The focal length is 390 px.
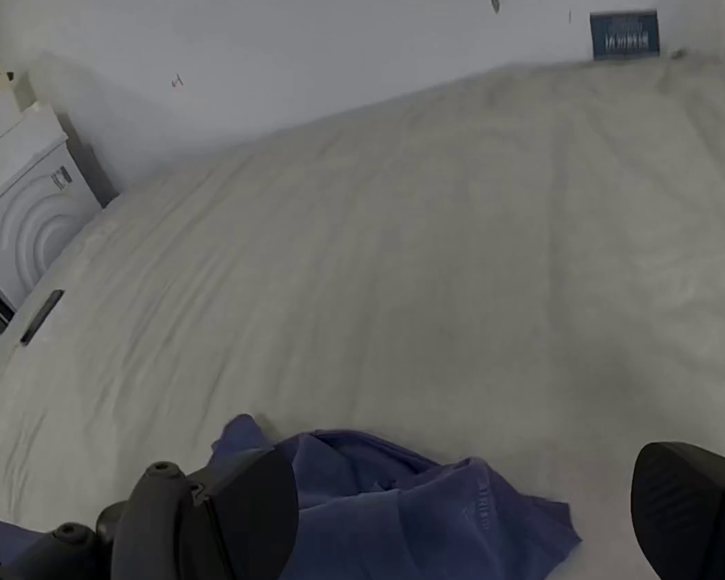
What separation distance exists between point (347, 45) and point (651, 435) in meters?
1.046

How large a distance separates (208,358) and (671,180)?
514mm

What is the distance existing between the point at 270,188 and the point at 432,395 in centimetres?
52.1

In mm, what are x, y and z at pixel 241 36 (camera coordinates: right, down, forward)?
(-391, -696, 948)

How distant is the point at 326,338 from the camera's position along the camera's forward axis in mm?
348

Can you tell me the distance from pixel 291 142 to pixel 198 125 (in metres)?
0.554

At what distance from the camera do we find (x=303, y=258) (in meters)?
0.456

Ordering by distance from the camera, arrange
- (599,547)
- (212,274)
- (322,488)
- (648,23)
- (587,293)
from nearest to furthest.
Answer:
(599,547), (322,488), (587,293), (212,274), (648,23)

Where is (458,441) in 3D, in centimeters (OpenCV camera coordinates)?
(5.7, 9.8, 23.4)

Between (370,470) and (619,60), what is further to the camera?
(619,60)

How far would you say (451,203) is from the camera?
0.420 m

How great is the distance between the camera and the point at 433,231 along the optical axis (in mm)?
394

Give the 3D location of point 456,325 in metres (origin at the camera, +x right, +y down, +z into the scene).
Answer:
(0.072, 0.028, 0.298)

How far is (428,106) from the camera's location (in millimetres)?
725

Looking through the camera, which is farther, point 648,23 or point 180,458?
point 648,23

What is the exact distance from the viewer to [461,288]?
322mm

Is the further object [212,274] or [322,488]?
[212,274]

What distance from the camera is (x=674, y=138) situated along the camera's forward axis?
1.115 ft

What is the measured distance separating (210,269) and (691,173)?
60.7 cm

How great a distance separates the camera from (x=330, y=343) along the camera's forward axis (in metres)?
0.341

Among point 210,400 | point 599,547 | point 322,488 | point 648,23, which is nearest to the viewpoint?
point 599,547

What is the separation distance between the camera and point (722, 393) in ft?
0.536

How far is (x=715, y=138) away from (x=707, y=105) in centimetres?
12.6
